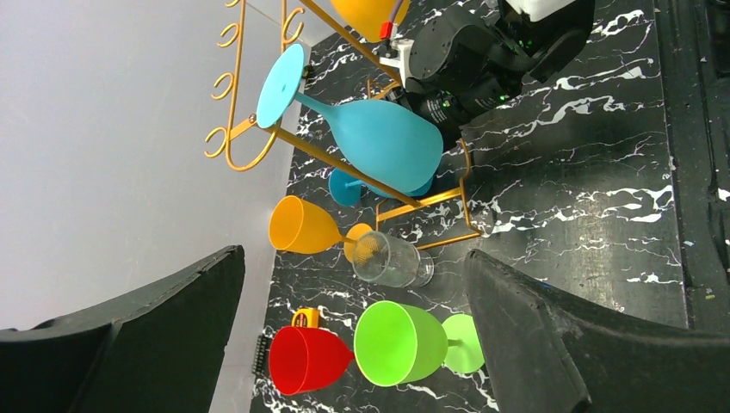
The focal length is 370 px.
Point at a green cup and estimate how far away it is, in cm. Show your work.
Pixel: (401, 343)
Edge pixels: (354, 343), (448, 343)
Size in pixels = 448 − 354 = 94 px
True size ≈ 10.1 cm
Distance from the camera = focal length × true size ÷ size in pixels = 370 × 10.1 ÷ 94 = 39.8 cm
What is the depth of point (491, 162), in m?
0.54
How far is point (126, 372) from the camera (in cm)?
7.4
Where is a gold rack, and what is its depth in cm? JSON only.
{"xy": [231, 131], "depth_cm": 36.5}
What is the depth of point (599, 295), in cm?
40.1
